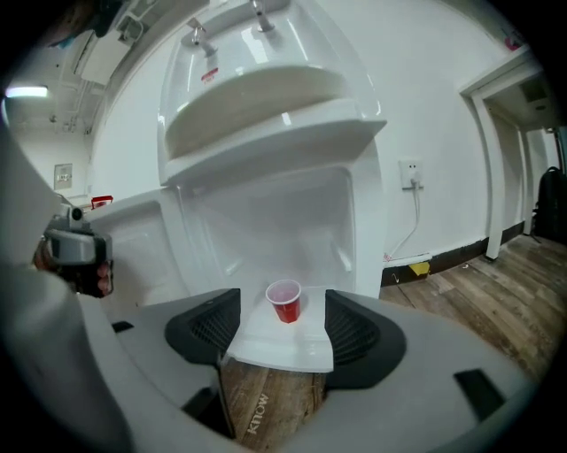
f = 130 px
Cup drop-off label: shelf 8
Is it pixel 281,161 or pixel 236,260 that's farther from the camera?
Pixel 236,260
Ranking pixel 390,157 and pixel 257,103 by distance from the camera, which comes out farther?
Pixel 390,157
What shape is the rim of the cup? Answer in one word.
Round
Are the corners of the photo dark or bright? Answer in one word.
Dark
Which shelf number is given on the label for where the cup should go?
The cup should go on shelf 8.
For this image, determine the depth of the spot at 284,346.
About 21.2cm
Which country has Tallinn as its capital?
Estonia
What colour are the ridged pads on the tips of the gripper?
Black or dark grey
